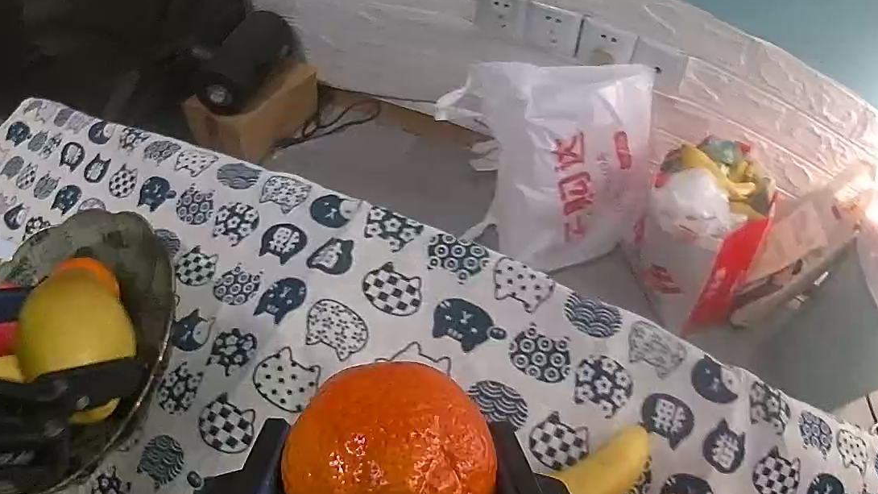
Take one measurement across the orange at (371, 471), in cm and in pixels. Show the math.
Real size ≈ 4.3 cm
Opposite edges: (281, 471), (496, 471)
Apparent size = 496 − 281 = 215 px
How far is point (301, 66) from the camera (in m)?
0.94
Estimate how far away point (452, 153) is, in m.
0.92
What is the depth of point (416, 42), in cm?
79.7
